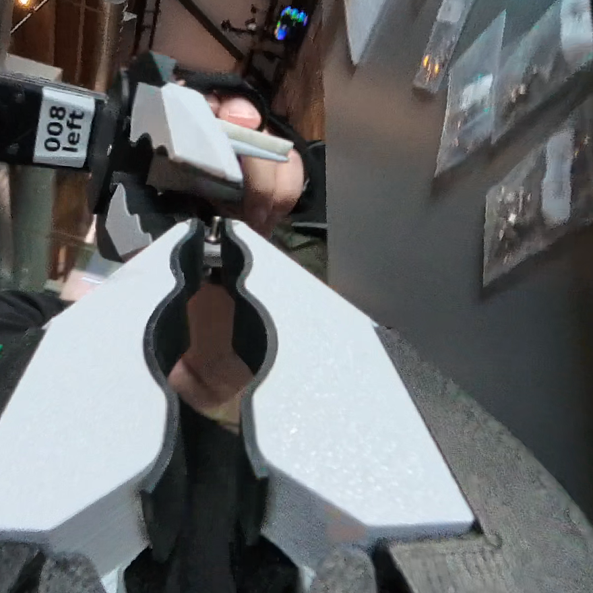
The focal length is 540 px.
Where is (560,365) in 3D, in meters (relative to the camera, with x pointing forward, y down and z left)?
(0.163, 0.018, -0.070)

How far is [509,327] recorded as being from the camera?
188mm

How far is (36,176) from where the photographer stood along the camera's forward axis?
421.6 cm

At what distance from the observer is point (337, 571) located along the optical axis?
62mm

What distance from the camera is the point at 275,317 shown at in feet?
0.32

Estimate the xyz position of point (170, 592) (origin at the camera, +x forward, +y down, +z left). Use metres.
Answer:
(0.289, 0.156, 0.070)

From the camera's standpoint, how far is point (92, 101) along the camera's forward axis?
0.27 m

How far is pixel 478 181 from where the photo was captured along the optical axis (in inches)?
9.08

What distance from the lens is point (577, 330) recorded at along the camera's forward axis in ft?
0.53

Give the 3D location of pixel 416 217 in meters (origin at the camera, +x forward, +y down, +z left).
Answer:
(0.280, -0.041, -0.056)

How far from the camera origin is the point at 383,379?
0.290ft

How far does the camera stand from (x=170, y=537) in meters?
0.29
